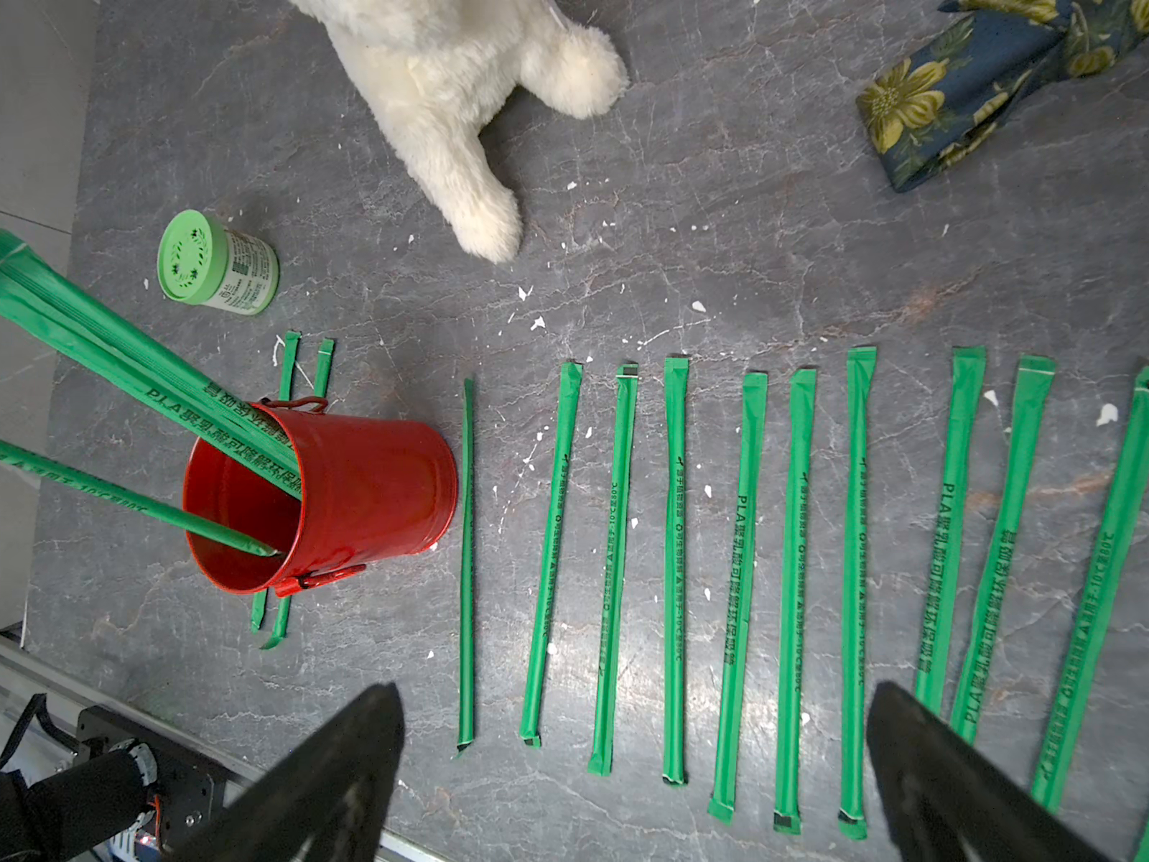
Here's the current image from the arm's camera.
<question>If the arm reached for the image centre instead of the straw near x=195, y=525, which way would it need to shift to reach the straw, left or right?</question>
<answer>Left.</answer>
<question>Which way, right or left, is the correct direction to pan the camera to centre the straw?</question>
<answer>Left.</answer>
